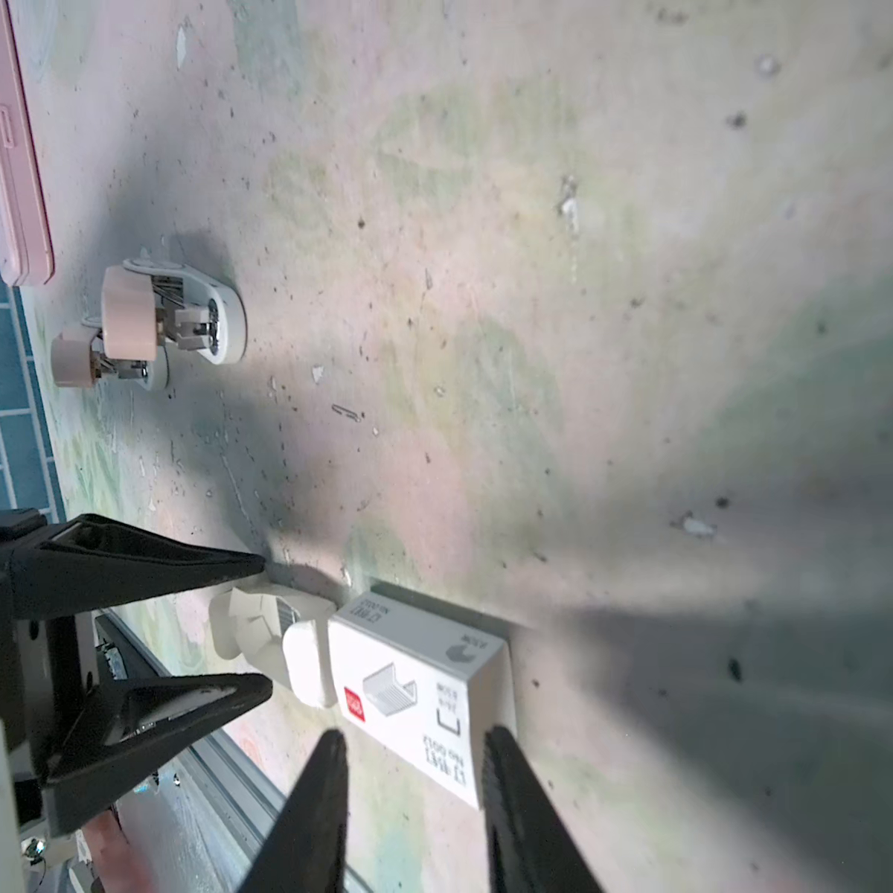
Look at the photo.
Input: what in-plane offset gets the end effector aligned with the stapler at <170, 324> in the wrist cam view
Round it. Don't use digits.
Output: left by three inches, up by two inches
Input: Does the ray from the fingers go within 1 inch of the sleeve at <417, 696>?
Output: yes
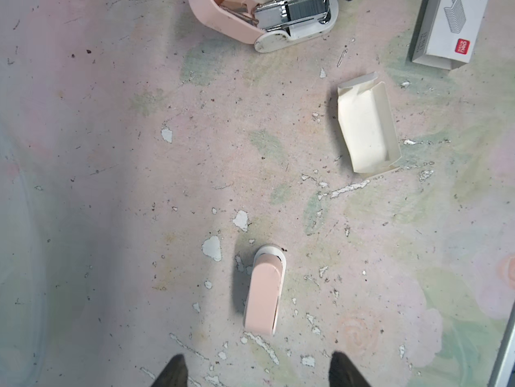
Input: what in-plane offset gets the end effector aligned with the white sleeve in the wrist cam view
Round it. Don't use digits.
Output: right by five inches, up by five inches
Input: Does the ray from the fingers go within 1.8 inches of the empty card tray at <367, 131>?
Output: no
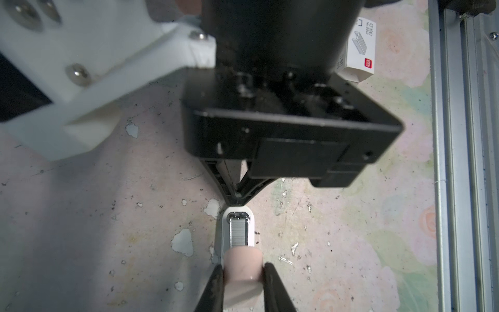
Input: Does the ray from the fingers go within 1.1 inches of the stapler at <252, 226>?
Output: yes
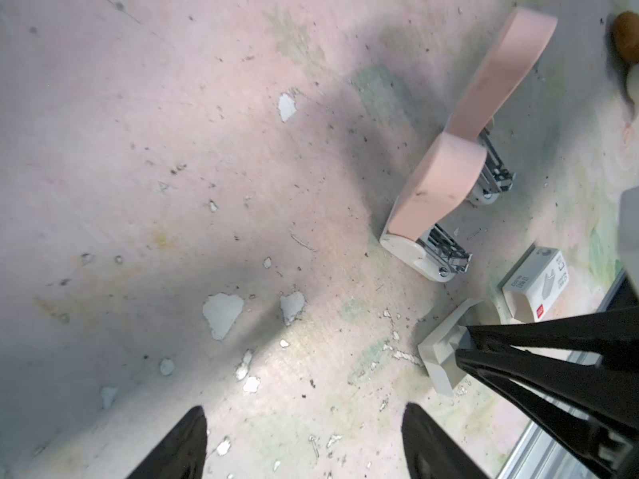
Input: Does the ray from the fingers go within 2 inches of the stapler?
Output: no
